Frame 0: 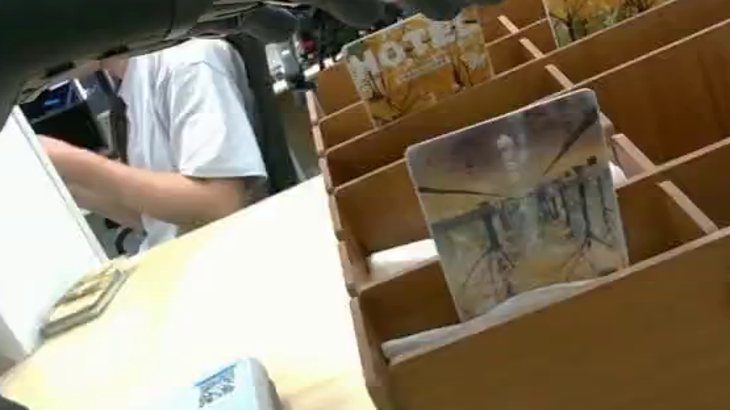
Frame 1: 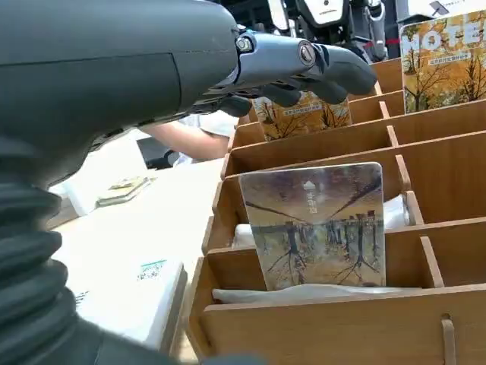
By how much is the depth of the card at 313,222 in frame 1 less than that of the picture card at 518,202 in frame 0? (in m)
0.029
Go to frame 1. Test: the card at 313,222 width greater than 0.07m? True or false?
False.
